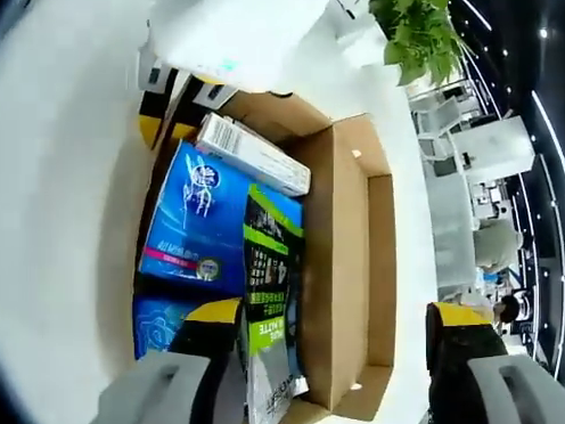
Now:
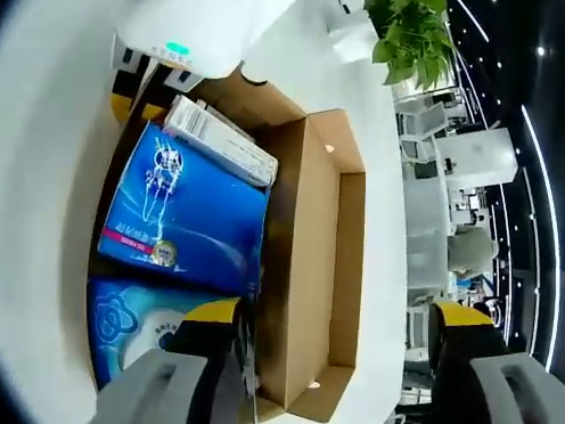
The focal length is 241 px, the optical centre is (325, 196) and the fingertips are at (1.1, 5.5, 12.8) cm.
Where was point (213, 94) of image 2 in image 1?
[240, 109]
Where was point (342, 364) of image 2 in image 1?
[380, 364]
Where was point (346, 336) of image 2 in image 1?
[384, 337]
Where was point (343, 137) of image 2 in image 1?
[369, 141]
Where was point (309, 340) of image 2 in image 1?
[350, 342]
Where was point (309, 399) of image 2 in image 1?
[352, 400]
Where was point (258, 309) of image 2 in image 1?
[303, 316]
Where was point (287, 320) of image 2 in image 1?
[331, 325]
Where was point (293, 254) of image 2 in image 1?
[333, 261]
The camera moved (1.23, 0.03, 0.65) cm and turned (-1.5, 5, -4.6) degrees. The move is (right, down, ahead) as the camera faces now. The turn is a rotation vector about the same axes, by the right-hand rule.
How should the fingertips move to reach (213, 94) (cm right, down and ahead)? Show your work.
In image 1: (240, 109)
Lens distortion: too large to triangulate
Depth by eye ≈ 19.3 cm
Right of the camera ≈ -10.5 cm
Down from the camera ≈ -9.6 cm
From the fingertips = (right, down, depth) − fingertips = (-10.5, -9.6, 19.3) − (1.1, 5.5, 12.8) = (-11.6, -15.1, 6.5) cm
Between the fingers? no
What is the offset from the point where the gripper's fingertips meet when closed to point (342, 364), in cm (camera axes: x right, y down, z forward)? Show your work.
In image 1: (380, 364)
Lens distortion: too large to triangulate
Depth by eye ≈ 27.5 cm
Right of the camera ≈ 2.3 cm
Down from the camera ≈ 23.3 cm
From the fingertips = (right, down, depth) − fingertips = (2.3, 23.3, 27.5) − (1.1, 5.5, 12.8) = (1.2, 17.8, 14.7) cm
Between the fingers? no
